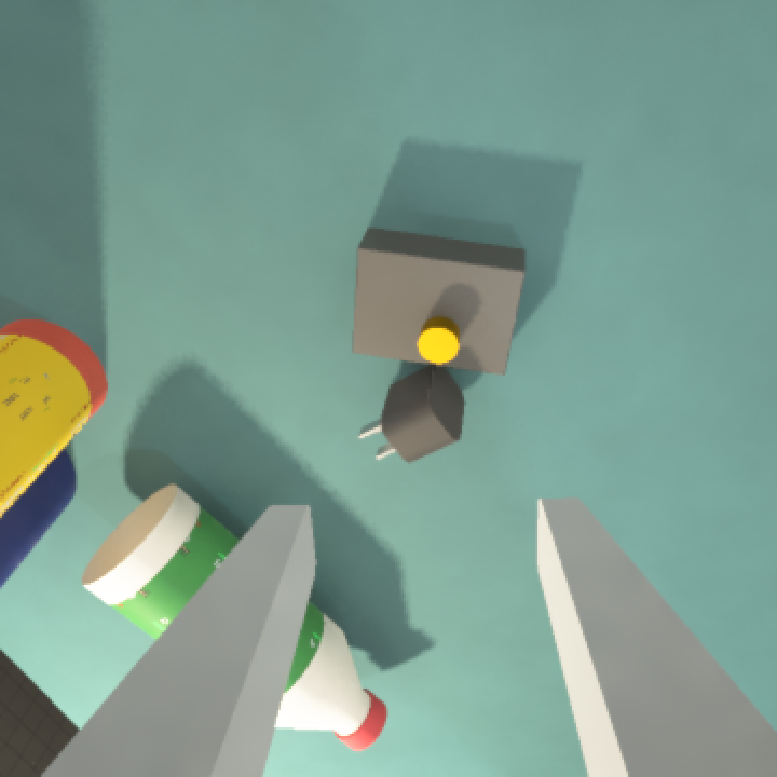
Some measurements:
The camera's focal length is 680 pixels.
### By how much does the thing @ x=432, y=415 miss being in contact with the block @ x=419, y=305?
0.8 cm.

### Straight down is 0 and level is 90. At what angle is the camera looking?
34 deg.

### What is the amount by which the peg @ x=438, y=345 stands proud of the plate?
0.9 cm.

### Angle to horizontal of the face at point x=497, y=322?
0 deg.

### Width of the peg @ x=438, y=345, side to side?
1.5 cm.

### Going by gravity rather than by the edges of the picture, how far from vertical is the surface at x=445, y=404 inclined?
1 deg.

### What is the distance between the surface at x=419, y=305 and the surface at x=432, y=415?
4.3 cm.

